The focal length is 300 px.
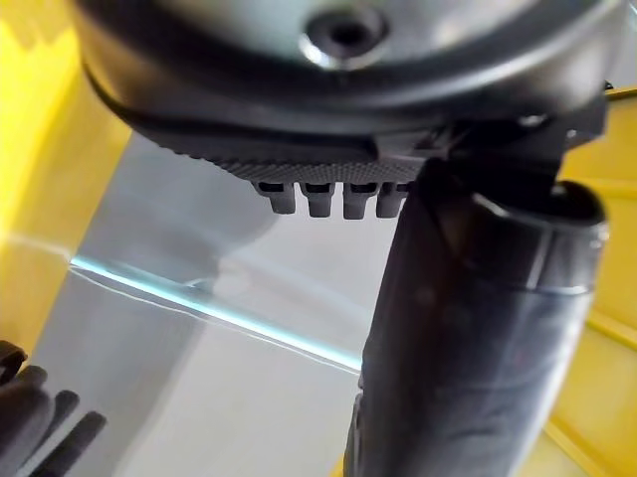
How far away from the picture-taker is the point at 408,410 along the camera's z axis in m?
0.063

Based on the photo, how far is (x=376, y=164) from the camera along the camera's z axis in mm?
67

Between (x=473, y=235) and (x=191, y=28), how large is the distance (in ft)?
0.187

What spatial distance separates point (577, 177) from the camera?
0.242 meters

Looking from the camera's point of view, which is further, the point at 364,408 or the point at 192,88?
the point at 364,408

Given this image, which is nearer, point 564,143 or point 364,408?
point 564,143

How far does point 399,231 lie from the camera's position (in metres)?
0.067

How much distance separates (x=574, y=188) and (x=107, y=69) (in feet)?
0.281

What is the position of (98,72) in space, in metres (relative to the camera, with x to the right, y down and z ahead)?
(-0.041, -0.032, 0.052)

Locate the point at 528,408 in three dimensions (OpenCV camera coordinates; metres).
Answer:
(0.038, 0.030, 0.057)

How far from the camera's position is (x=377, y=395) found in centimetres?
7.2

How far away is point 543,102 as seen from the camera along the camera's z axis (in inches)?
2.03

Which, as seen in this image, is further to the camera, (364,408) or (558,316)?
(364,408)

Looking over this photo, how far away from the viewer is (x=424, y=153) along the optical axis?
60 mm

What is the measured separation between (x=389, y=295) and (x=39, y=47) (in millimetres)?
224

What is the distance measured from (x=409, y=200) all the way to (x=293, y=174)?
0.035 metres

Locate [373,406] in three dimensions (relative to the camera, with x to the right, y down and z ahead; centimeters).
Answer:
(1.0, 3.8, 7.4)

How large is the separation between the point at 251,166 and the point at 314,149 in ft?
0.069

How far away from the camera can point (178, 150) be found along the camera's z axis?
0.065 metres

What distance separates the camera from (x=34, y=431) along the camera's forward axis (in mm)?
91

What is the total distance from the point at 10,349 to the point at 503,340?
185 millimetres
